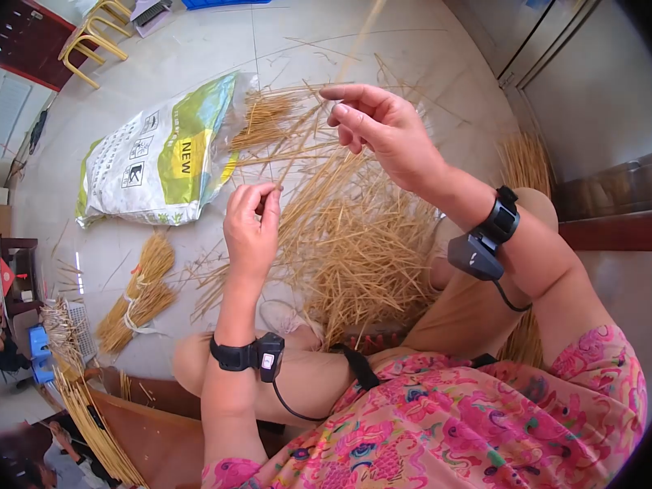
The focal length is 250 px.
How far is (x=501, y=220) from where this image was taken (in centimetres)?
20.8

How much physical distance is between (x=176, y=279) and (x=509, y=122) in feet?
4.280

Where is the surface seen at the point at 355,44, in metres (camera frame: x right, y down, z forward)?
(0.120, -0.740, 0.709)

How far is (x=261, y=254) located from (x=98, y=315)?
54.97 inches

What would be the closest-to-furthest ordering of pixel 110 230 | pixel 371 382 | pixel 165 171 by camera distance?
pixel 371 382, pixel 165 171, pixel 110 230

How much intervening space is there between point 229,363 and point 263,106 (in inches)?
30.46

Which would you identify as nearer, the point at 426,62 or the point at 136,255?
the point at 426,62

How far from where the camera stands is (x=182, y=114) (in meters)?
0.670

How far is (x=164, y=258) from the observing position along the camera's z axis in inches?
28.77

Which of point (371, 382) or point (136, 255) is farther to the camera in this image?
point (136, 255)

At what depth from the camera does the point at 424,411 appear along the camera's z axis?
0.219m

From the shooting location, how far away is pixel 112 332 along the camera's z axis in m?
0.739

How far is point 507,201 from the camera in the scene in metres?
0.204

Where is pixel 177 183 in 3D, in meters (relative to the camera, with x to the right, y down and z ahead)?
(-0.475, -0.194, 0.686)

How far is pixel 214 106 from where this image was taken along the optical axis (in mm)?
652

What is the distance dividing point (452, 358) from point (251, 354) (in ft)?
1.073

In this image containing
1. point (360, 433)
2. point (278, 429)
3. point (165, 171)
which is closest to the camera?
point (360, 433)

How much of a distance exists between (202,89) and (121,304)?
91.0cm

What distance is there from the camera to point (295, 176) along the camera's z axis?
2.422 ft

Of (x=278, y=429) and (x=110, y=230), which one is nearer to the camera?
(x=278, y=429)

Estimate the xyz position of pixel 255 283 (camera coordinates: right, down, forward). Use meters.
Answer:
(-0.083, 0.047, 0.290)

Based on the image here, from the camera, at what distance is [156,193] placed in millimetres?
675

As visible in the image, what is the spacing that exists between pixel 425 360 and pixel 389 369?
0.064 metres
